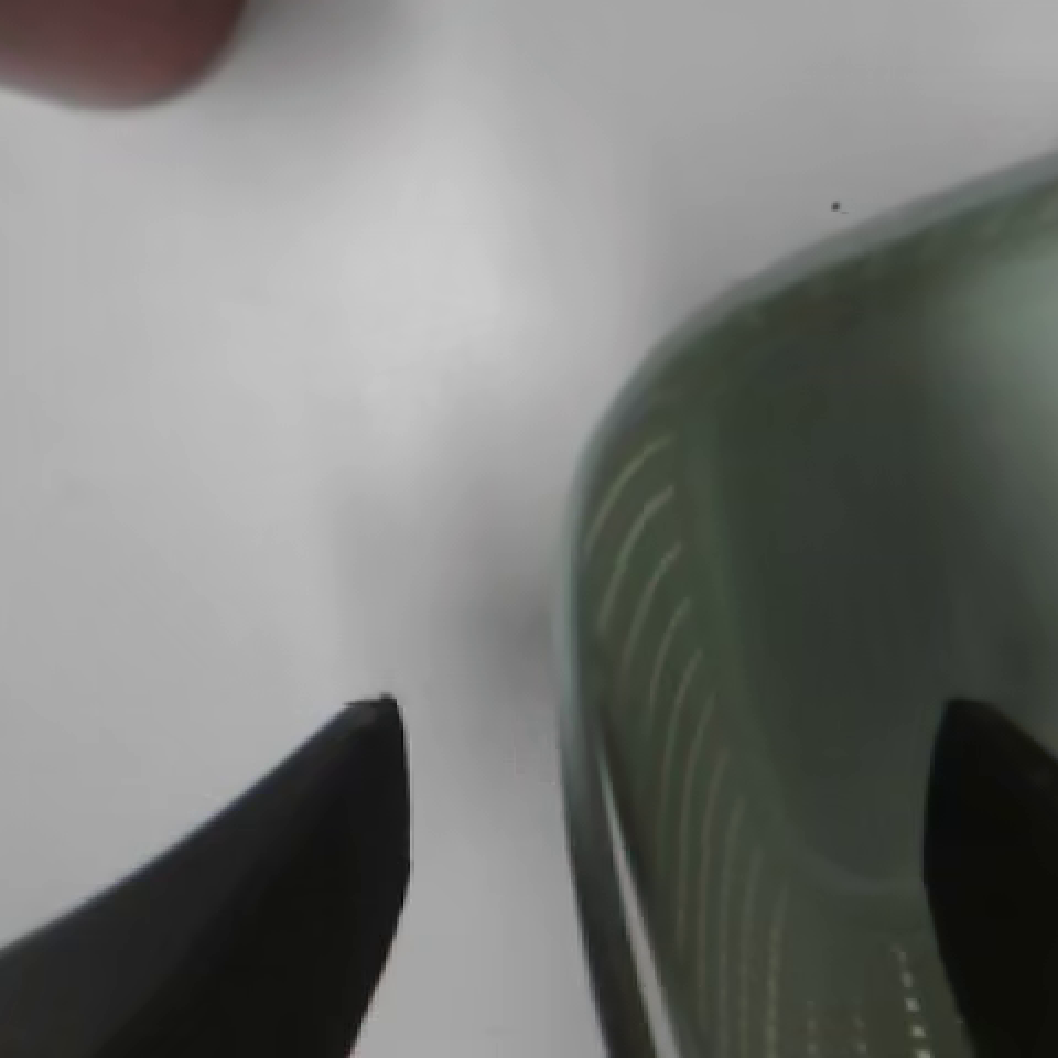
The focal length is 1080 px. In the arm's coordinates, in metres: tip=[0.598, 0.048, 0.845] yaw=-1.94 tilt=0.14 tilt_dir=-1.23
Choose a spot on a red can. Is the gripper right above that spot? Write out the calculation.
Red can: pixel (98, 54)
Spot straight below the gripper: (609, 535)
Offset right in the image ≈ -0.068 m
Offset up in the image ≈ 0.079 m
Image right, in the arm's axes = (cos(yaw), sin(yaw)) = (cos(-1.94), sin(-1.94)) = (-0.361, -0.933)
Image up, in the arm's axes = (-sin(yaw), cos(yaw)) = (0.933, -0.361)
Move = offset right × image right + offset up × image up = -0.068 × (-0.361, -0.933) + 0.079 × (0.933, -0.361) = (0.098, 0.035) m
Target = tip + move = (0.598, 0.048) + (0.098, 0.035) = (0.696, 0.083) m
Distance to move = √(0.098² + 0.035²) = 0.104 m
Lined up (within 0.02 m)? 0.104 ≥ 0.02, so no
